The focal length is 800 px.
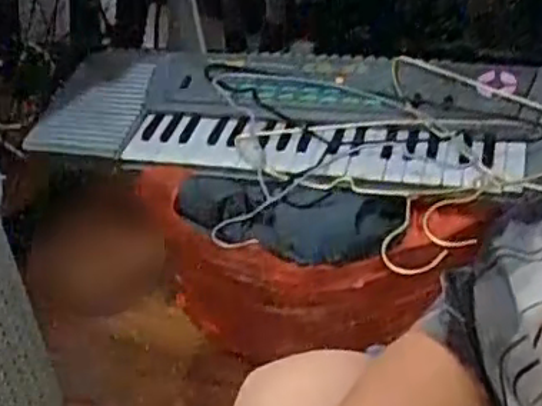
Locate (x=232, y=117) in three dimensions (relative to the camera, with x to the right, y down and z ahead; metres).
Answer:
(-0.044, -0.098, 0.920)

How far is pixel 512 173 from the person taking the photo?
0.78 meters

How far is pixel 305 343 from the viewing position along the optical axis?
2.861ft

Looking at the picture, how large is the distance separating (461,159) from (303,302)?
214 millimetres

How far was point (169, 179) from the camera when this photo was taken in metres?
0.86

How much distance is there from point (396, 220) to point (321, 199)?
77mm

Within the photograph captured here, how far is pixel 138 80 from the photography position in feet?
3.25

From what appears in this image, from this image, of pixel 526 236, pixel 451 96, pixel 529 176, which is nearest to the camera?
pixel 526 236

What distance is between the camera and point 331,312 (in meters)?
0.82

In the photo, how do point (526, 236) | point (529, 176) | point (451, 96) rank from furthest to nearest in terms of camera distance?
1. point (451, 96)
2. point (529, 176)
3. point (526, 236)

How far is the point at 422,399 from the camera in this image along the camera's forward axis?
355mm

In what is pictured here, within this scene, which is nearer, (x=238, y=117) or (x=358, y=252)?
(x=358, y=252)

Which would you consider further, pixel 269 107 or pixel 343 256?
pixel 269 107

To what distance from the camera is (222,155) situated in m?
0.88

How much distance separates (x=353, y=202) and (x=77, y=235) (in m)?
0.30

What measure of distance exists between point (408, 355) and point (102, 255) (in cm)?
56.6

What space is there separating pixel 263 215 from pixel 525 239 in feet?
1.49

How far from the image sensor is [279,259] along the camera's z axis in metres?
0.78

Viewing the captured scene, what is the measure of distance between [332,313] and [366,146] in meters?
0.18

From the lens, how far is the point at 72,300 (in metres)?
0.90

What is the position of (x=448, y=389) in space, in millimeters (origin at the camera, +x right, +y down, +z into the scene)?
(80, 84, 357)

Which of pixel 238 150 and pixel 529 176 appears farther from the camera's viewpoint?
pixel 238 150

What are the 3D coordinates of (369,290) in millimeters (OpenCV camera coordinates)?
(100, 89, 806)
